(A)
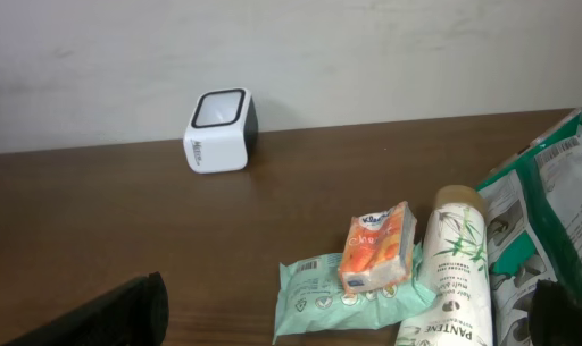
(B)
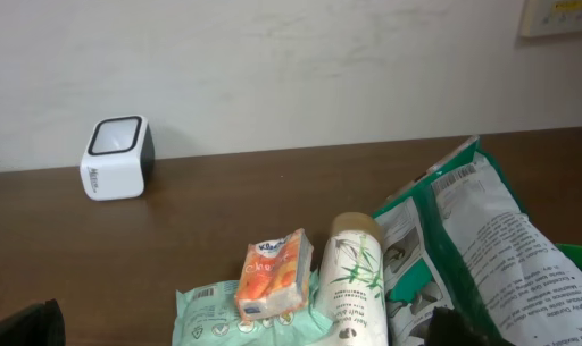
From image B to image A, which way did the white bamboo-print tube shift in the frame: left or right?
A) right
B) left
A
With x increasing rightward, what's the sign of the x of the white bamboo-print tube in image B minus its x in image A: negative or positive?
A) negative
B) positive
A
